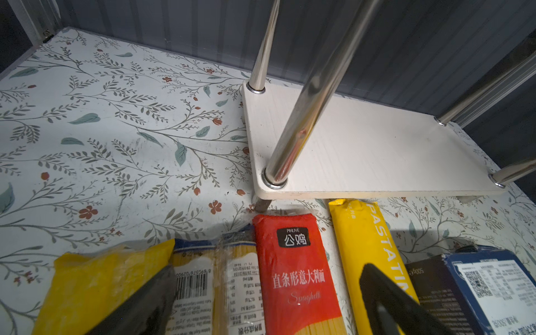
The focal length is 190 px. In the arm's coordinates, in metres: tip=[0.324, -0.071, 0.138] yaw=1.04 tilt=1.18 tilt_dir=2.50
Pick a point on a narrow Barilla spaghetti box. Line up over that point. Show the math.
Narrow Barilla spaghetti box: pixel (475, 286)
Spot straight below the gripper: (237, 303)
Offset right in the image ≈ 0.237 m
Offset up in the image ≈ 0.014 m
Image right, in the arm's axes = (cos(yaw), sin(yaw)) = (cos(1.04), sin(1.04)) = (0.506, 0.862)
Image up, in the arm's axes = (-sin(yaw), cos(yaw)) = (-0.862, 0.506)
Move = offset right * image right + offset up * image up = 0.237 * (0.506, 0.862) + 0.014 * (-0.862, 0.506) = (0.108, 0.211) m
Target = tip + move = (0.324, -0.071) + (0.108, 0.211) = (0.432, 0.140) m
Length of the move = sqrt(0.108^2 + 0.211^2) = 0.237 m
Lined up to begin with (within 0.02 m)? 0.237 >= 0.02, so no
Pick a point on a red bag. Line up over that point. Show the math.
Red bag: pixel (300, 301)
Spot straight below the gripper: (237, 303)
Offset right in the image ≈ 0.060 m
Offset up in the image ≈ 0.002 m
Image right, in the arm's axes = (cos(yaw), sin(yaw)) = (cos(1.04), sin(1.04)) = (0.506, 0.862)
Image up, in the arm's axes = (-sin(yaw), cos(yaw)) = (-0.862, 0.506)
Move = offset right * image right + offset up * image up = 0.060 * (0.506, 0.862) + 0.002 * (-0.862, 0.506) = (0.029, 0.053) m
Target = tip + move = (0.324, -0.071) + (0.029, 0.053) = (0.353, -0.018) m
Length of the move = sqrt(0.029^2 + 0.053^2) = 0.060 m
Lined up to begin with (within 0.02 m)? 0.060 >= 0.02, so no
